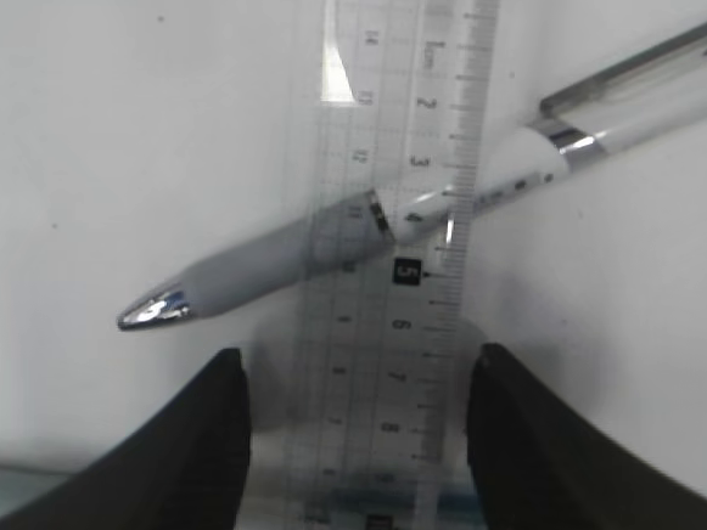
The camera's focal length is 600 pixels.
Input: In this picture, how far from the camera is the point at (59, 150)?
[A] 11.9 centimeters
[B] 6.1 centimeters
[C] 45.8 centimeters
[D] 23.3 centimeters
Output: A
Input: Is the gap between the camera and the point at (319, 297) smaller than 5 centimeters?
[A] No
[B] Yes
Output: A
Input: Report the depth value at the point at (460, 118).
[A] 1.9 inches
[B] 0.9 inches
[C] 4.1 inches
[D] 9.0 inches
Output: C
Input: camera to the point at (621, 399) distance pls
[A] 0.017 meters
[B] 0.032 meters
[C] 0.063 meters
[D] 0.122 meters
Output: D
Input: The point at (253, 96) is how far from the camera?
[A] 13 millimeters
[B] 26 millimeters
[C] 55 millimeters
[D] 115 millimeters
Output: D
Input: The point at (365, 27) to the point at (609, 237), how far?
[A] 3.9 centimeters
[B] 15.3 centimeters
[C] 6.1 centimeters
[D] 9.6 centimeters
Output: C
